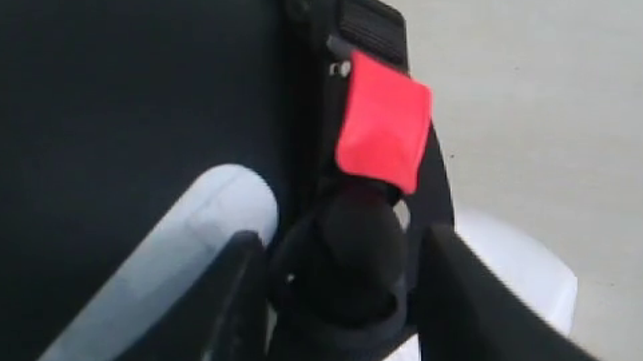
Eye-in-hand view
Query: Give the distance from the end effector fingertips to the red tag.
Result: about 2.6 centimeters
